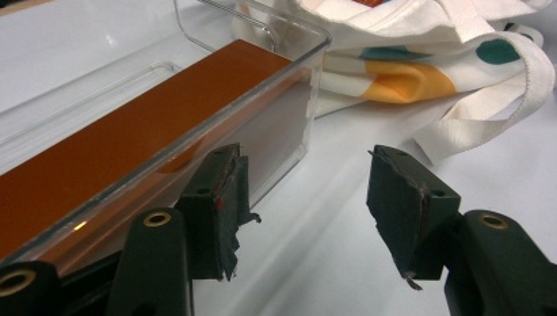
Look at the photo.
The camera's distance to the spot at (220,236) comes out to 7.1 centimetres.
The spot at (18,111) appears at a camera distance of 20.7 centimetres.
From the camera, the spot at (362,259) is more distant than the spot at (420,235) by 7.7 centimetres.
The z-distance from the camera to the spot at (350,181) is 17.9 centimetres.
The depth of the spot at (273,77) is 10.8 centimetres.
